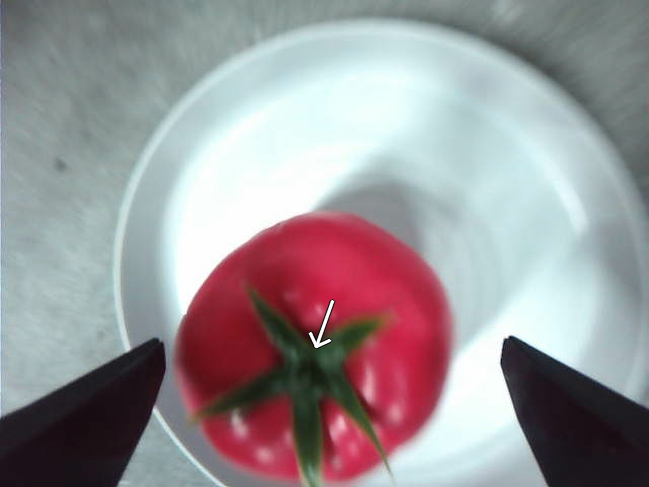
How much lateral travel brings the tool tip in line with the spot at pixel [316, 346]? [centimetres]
0.5 left
